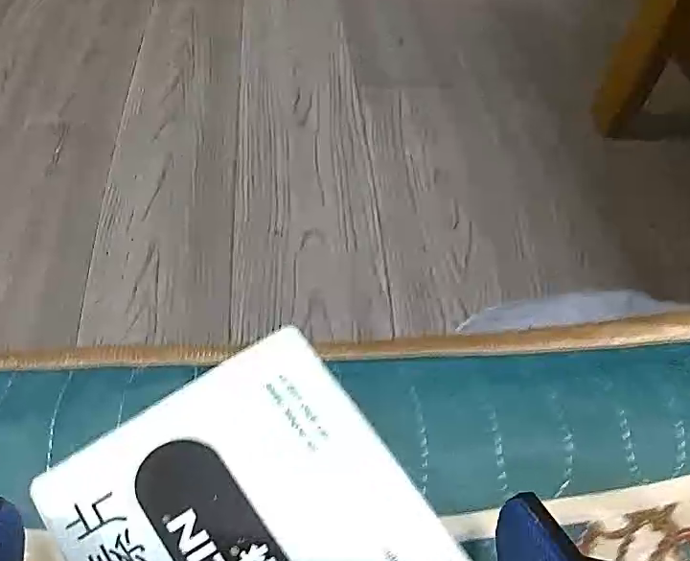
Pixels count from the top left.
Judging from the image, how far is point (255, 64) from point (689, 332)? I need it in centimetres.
It's about 54.0 centimeters.
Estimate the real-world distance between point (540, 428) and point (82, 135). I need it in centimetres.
It comes to 53.9 centimeters.
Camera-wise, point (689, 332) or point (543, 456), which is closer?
Point (543, 456), I think.
